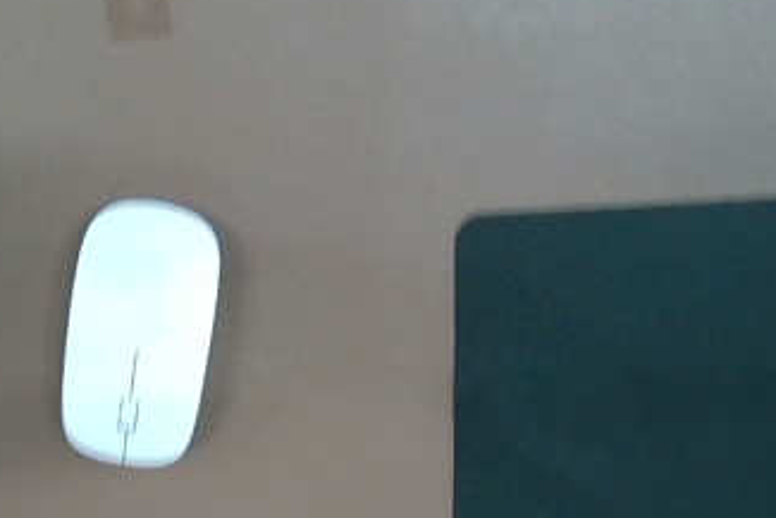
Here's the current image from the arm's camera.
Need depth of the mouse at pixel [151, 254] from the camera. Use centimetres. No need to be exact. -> I'd estimate 37 centimetres.
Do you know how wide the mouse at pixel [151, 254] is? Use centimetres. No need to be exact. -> It measures about 6 centimetres.
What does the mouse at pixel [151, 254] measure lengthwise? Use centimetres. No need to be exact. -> It's about 11 centimetres long.
